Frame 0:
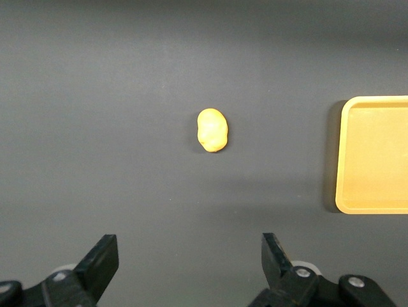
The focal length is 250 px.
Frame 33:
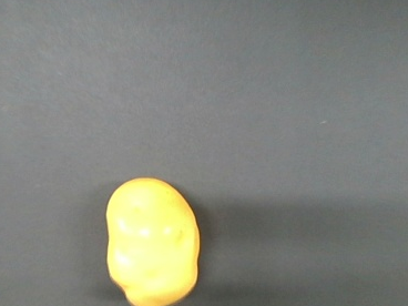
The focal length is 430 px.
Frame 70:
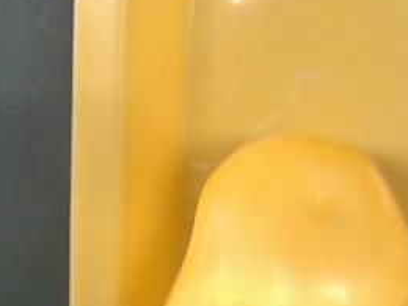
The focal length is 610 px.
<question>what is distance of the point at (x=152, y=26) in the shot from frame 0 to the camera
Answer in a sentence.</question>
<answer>It's about 21.1 in away.</answer>
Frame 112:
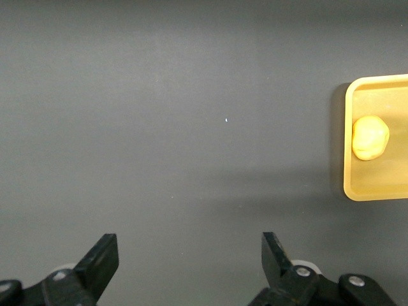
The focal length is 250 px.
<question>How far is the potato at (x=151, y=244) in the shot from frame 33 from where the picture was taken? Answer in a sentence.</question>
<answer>I'd estimate 10.6 in.</answer>
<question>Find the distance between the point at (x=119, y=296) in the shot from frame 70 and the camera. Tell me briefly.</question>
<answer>Maybe 7.0 in.</answer>
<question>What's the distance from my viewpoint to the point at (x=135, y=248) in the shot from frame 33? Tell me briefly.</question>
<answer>Maybe 10.6 in.</answer>
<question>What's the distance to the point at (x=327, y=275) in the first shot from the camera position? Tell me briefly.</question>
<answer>24.2 in, roughly.</answer>
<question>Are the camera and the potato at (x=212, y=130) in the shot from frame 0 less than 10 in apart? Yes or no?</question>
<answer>No</answer>
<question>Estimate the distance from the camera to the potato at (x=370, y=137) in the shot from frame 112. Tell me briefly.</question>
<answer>Approximately 19.5 in.</answer>
